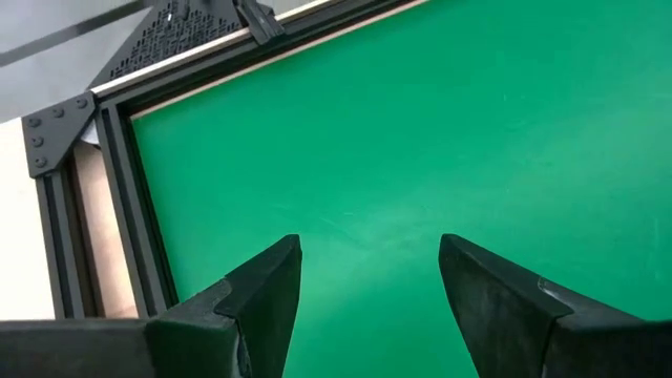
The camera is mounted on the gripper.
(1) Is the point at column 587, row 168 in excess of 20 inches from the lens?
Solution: no
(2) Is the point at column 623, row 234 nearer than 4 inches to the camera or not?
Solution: no
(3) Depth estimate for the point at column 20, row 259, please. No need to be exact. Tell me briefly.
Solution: Approximately 11 inches.
